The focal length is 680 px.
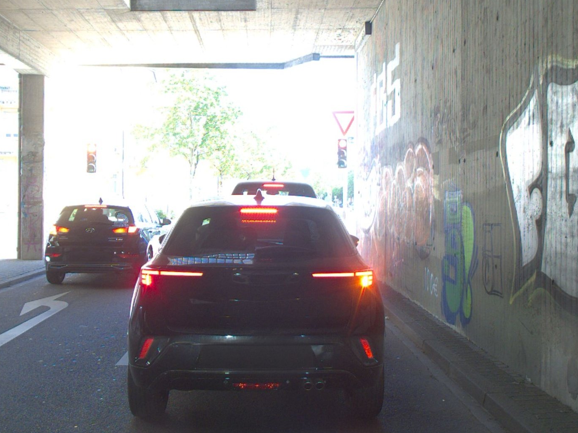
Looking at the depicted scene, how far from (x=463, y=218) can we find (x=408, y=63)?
140 inches

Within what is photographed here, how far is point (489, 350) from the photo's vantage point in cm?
655

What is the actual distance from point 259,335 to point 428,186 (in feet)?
17.7

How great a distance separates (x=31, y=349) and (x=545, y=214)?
16.5ft

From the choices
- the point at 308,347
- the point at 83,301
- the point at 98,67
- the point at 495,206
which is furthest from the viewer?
the point at 98,67

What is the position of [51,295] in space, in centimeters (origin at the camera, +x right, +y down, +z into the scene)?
(-380, 120, 1089)

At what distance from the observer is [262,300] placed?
4313 mm

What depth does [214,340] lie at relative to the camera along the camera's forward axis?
14.2 feet

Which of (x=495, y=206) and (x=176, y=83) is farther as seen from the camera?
(x=176, y=83)

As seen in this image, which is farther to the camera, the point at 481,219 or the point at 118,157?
the point at 118,157

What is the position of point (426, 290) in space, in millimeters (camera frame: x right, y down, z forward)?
(1871, 956, 9221)

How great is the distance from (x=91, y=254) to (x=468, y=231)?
670cm

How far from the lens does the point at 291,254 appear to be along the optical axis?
174 inches

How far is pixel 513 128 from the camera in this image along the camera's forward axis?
19.7 ft

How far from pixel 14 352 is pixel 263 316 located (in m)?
3.59

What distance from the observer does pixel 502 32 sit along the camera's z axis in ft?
20.6

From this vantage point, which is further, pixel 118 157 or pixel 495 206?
pixel 118 157

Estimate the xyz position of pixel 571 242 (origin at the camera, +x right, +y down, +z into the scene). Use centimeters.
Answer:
(205, 18, 492)

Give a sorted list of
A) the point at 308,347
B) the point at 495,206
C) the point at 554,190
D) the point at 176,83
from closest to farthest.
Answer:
the point at 308,347, the point at 554,190, the point at 495,206, the point at 176,83

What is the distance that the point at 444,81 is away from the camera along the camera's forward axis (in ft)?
27.1

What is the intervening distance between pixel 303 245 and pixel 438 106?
4.79m

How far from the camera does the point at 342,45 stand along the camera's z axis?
51.3 ft

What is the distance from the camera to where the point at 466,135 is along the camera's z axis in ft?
24.2
